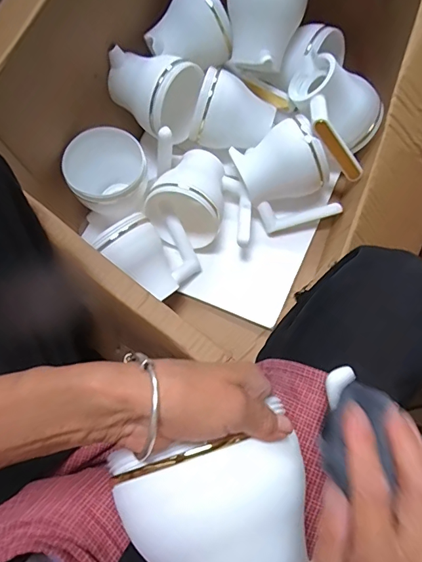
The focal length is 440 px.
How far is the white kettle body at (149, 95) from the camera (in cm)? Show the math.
Opposite edges: (107, 80), (197, 103)
Physical span ≈ 16.7 cm
Span in pixels = sqrt((197 - 107)^2 + (103 - 80)^2) = 93 px
Distance from the camera = focal length * physical span / span in pixels = 440 * 16.7 / 93 = 79.0 cm
